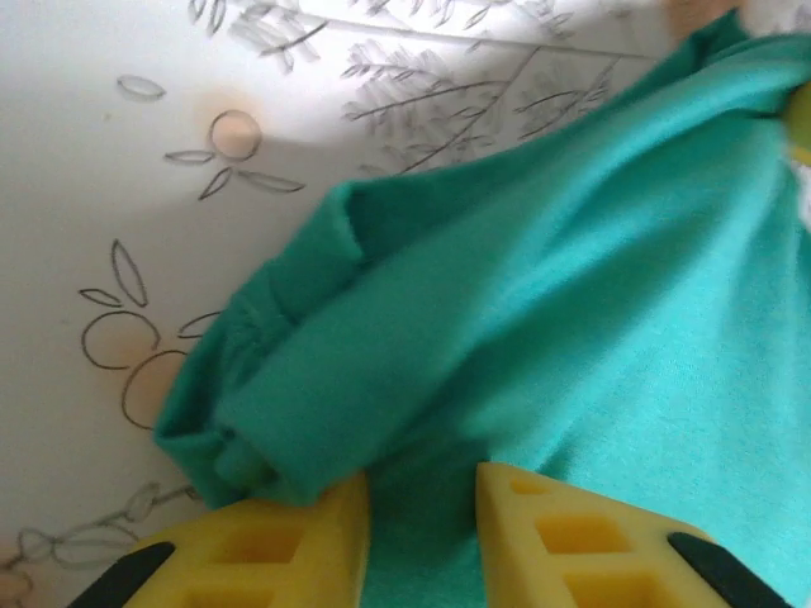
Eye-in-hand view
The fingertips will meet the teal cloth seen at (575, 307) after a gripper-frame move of three centimetres right, three centimetres up and three centimetres forward.
